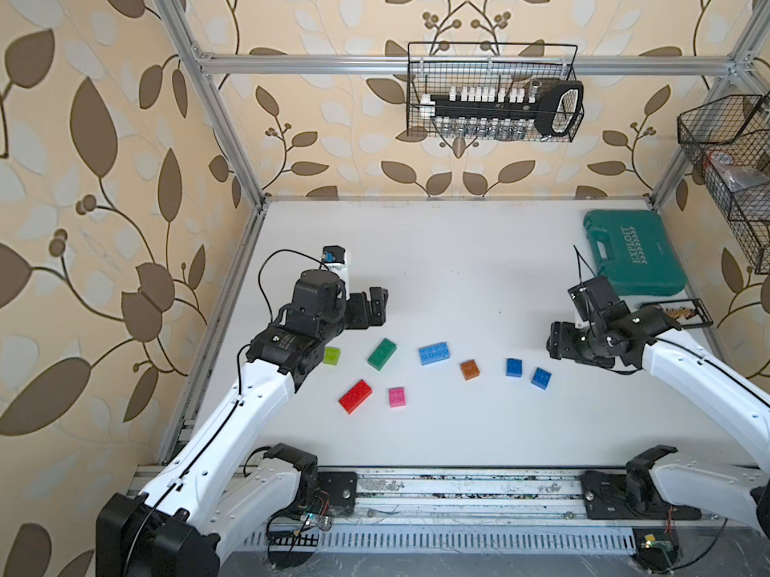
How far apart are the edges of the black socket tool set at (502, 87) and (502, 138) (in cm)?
10.7
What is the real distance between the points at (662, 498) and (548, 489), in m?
0.20
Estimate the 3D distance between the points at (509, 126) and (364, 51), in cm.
35.9
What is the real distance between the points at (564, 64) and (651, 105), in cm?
28.1
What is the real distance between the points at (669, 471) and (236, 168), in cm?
117.3
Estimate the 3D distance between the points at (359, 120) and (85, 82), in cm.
53.8
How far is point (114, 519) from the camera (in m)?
0.39
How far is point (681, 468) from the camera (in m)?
0.60
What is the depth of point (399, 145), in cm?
111.3
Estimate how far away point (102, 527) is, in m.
0.39
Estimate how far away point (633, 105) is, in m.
1.03
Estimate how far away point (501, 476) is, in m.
0.78
